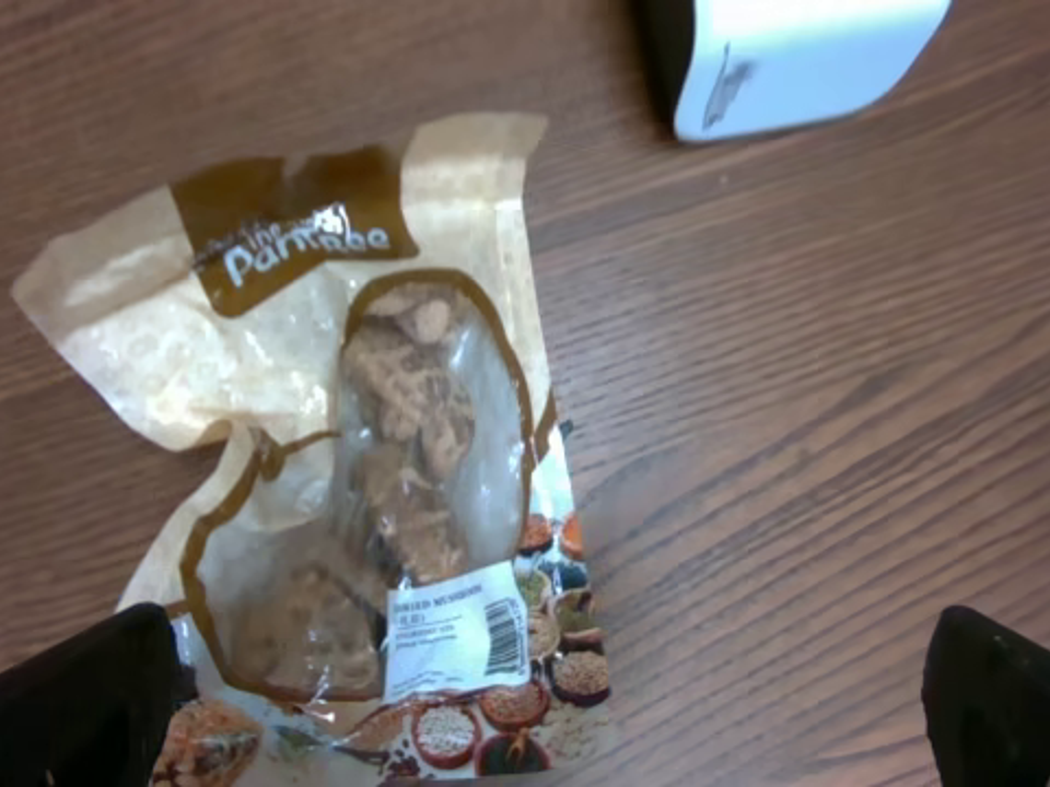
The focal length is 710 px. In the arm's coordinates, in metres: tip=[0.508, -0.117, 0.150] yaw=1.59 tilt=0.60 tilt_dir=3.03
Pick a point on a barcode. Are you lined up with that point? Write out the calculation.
Barcode: at (502, 621)
Where the gripper would land if lowered vertically: (497, 560)
Offset right in the picture ≈ 0.001 m
Offset up in the picture ≈ -0.018 m
Picture right, in the arm's axes = (cos(yaw), sin(yaw)) = (cos(1.59), sin(1.59)) = (-0.019, 1.000)
Picture up, in the arm's axes = (-sin(yaw), cos(yaw)) = (-1.000, -0.019)
Move = offset right × picture right + offset up × picture up = 0.001 × (-0.019, 1.000) + (-0.018) × (-1.000, -0.019) = (0.018, 0.001) m
Goal = tip + move = (0.508, -0.117) + (0.018, 0.001) = (0.526, -0.116) m
Distance to move = √(0.018² + 0.001²) = 0.018 m
Lined up (within 0.02 m)? 0.018 < 0.02, so yes
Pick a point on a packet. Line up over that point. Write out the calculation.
Packet: at (287, 309)
Where the gripper would land if lowered vertically: (497, 560)
Offset right in the picture ≈ -0.067 m
Offset up in the picture ≈ 0.077 m
Picture right, in the arm's axes = (cos(yaw), sin(yaw)) = (cos(1.59), sin(1.59)) = (-0.019, 1.000)
Picture up, in the arm's axes = (-sin(yaw), cos(yaw)) = (-1.000, -0.019)
Move = offset right × picture right + offset up × picture up = -0.067 × (-0.019, 1.000) + 0.077 × (-1.000, -0.019) = (-0.076, -0.068) m
Goal = tip + move = (0.508, -0.117) + (-0.076, -0.068) = (0.432, -0.185) m
Distance to move = √((-0.076)² + (-0.068)²) = 0.102 m
Lined up already (within 0.02 m)? 0.102 ≥ 0.02, so no
